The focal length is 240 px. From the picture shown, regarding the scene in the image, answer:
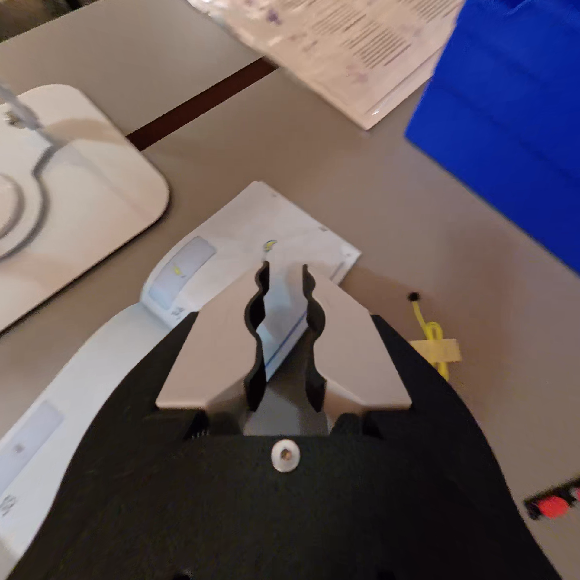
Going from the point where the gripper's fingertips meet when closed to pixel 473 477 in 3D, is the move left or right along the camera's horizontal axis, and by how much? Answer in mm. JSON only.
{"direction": "right", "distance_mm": 38}

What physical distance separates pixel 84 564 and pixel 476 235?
0.261m

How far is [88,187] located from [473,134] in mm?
291

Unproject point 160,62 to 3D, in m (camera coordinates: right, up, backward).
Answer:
(-0.120, 0.211, -0.227)

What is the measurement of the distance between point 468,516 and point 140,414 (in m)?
0.072

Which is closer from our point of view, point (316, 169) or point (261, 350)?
point (261, 350)

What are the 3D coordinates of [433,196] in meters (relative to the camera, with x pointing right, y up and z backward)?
(0.122, 0.079, -0.207)

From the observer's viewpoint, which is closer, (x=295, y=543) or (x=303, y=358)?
(x=295, y=543)

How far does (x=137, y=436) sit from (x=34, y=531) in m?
0.155

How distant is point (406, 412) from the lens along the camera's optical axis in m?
0.062

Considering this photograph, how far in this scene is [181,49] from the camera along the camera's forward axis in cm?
23.2

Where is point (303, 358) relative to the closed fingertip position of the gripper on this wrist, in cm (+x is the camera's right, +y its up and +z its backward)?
(0.9, -6.1, -1.5)

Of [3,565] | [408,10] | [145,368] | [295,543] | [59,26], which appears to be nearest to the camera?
[295,543]

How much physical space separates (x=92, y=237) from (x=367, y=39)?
317 millimetres

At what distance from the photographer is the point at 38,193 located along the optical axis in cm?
17.7

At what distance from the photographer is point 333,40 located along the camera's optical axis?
0.802 ft

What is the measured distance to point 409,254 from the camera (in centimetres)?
19.2

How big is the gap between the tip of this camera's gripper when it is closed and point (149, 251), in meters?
0.109

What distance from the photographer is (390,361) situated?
0.076m

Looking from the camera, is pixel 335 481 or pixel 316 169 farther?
pixel 316 169

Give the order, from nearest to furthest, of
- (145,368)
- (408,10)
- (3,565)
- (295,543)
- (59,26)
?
(295,543) < (145,368) < (3,565) < (59,26) < (408,10)

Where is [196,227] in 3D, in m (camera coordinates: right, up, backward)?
(-0.070, 0.046, -0.182)

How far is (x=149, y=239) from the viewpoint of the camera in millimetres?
183

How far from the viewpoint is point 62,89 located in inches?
8.15

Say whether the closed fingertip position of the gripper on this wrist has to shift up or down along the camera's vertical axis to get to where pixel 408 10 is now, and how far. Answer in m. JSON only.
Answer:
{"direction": "up", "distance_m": 0.286}

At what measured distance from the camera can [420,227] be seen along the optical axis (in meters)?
0.199

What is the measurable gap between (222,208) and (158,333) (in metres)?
0.103
